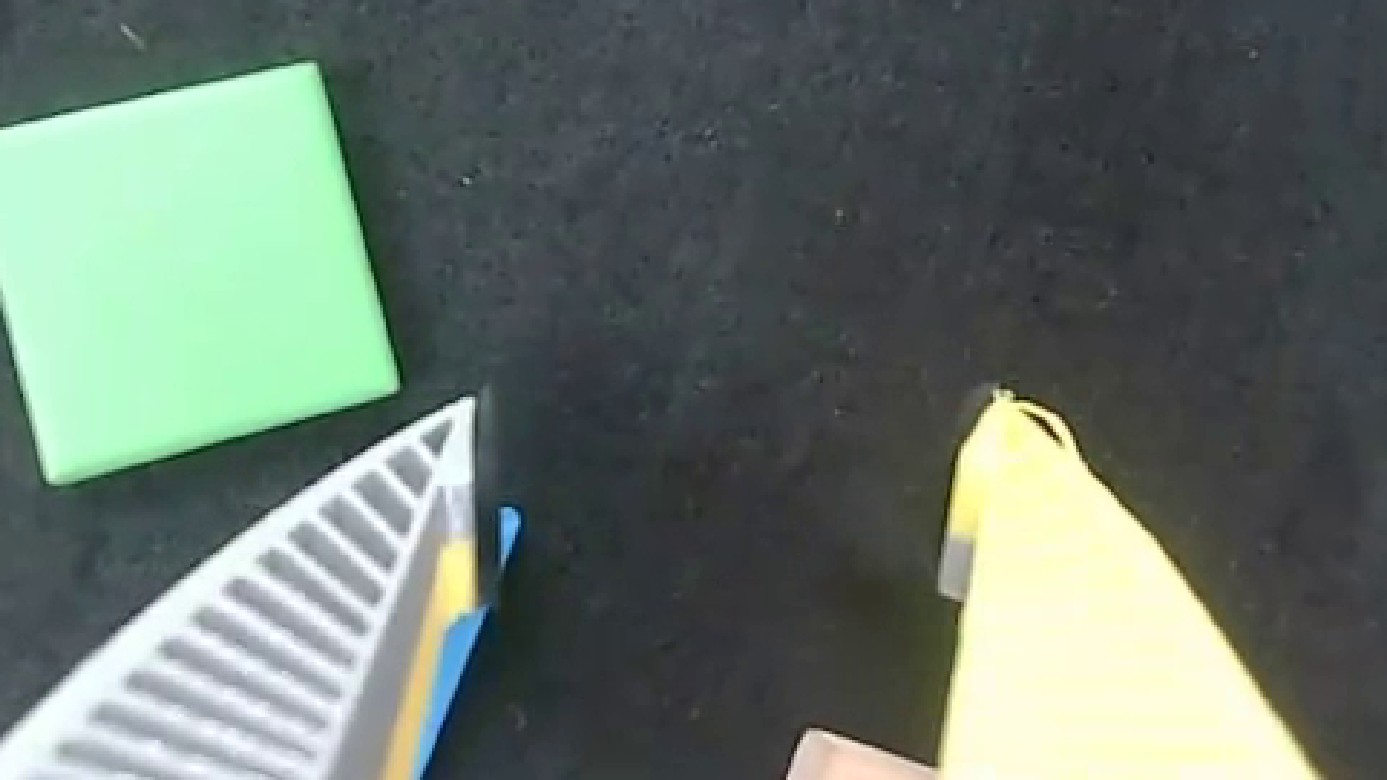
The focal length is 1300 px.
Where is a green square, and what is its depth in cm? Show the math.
Location: (174, 240)
Edges: (5, 313), (359, 223)
Span in the image = sqrt((359 - 5)^2 + (313 - 223)^2) = 365 px
Actual span ≈ 3.4 cm
Distance from the camera = focal length * actual span / span in the image = 1300 * 3.4 / 365 = 12.1 cm
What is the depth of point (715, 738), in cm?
14.2
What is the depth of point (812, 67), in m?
0.149
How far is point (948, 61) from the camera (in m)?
0.152
